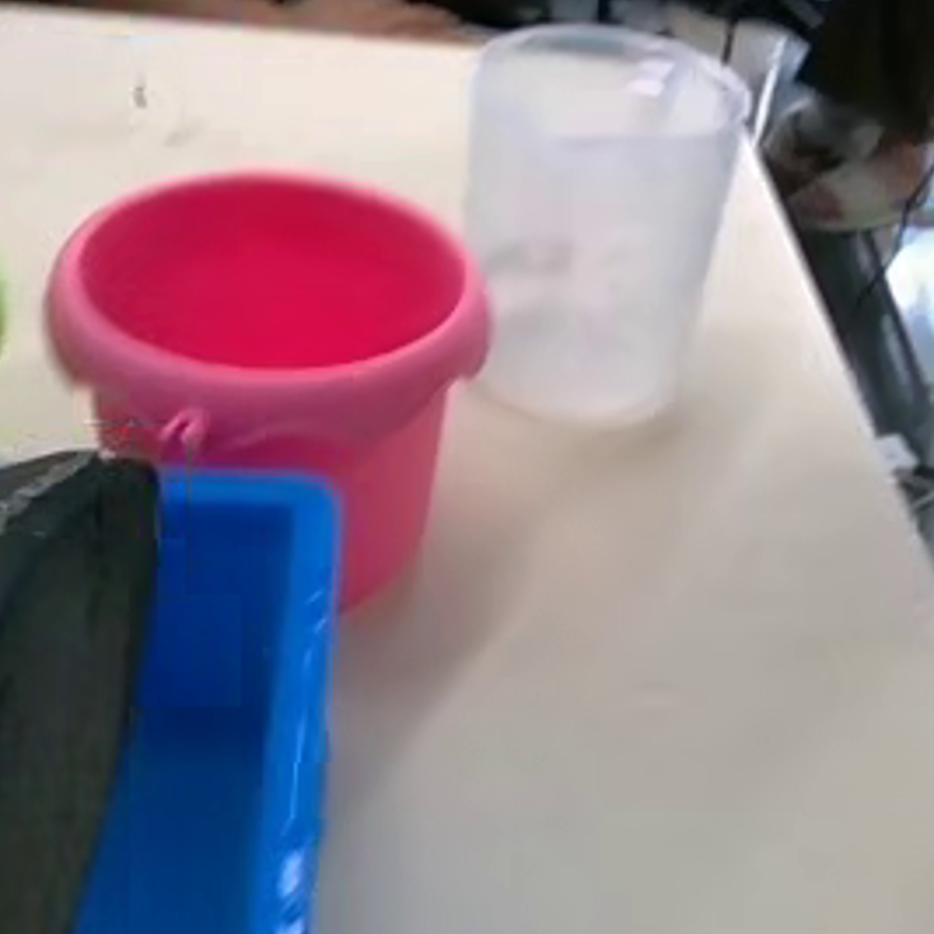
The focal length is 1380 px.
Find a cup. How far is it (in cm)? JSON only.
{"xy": [564, 243], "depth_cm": 43.0}
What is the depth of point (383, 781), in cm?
32.7
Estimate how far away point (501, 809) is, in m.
0.326
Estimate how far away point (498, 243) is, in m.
0.442
